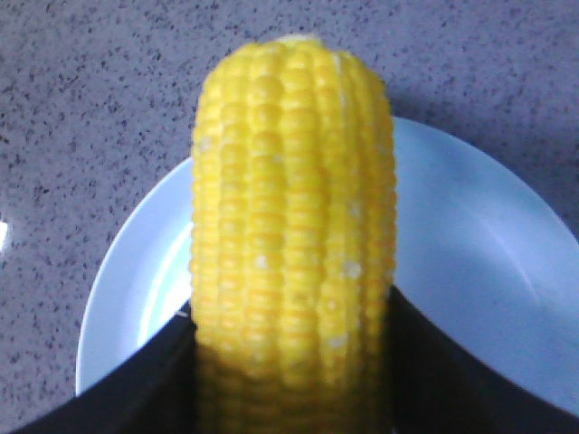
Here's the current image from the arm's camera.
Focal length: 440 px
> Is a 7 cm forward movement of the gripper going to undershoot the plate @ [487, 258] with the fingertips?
no
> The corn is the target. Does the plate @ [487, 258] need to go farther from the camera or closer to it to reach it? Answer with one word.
closer
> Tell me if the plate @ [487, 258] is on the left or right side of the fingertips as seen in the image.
right
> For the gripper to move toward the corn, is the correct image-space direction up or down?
up
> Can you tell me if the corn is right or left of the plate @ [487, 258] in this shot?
left
